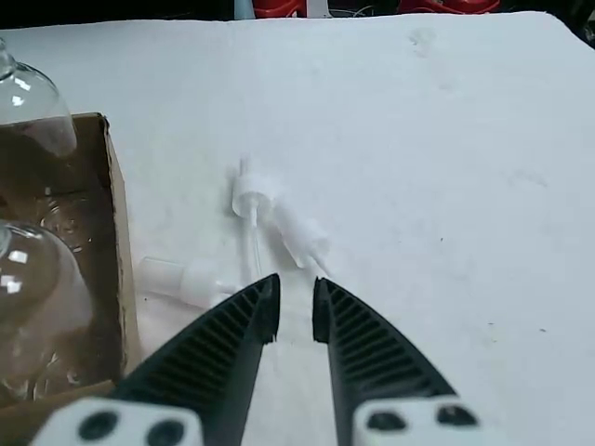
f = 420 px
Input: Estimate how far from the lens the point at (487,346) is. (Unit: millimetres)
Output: 224 mm.
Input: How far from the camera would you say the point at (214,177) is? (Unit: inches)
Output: 11 in.
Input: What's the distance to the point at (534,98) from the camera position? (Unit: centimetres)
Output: 38 cm.
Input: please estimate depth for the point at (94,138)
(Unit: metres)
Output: 0.23 m.
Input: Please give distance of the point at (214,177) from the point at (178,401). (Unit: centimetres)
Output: 21 cm.
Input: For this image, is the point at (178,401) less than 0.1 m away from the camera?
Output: Yes.
